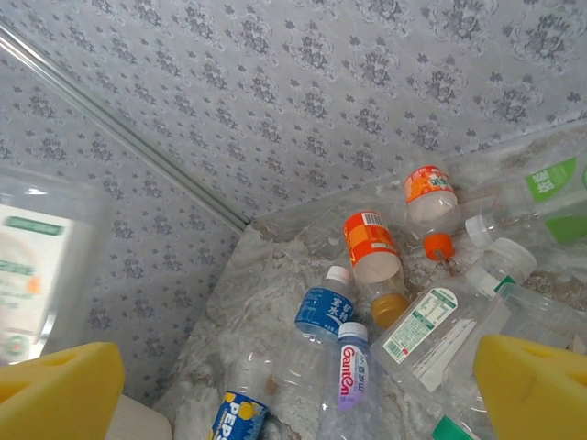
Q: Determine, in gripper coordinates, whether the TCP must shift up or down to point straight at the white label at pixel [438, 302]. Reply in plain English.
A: In the end effector's frame, pointing straight at the white label at pixel [438, 302] requires the gripper to move down.
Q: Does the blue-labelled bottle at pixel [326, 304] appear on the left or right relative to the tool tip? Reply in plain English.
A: That's right.
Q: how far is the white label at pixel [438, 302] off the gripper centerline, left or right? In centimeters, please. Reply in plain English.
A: Approximately 12.6 centimetres to the right.
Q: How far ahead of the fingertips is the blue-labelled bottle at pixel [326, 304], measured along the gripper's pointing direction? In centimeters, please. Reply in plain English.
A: 27.1 centimetres more.
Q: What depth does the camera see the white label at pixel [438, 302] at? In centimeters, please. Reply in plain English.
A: I'd say 31.3 centimetres.
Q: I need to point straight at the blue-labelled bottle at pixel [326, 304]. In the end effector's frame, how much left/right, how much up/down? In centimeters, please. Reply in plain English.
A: You'd move 3.8 centimetres to the right and 19.9 centimetres down.
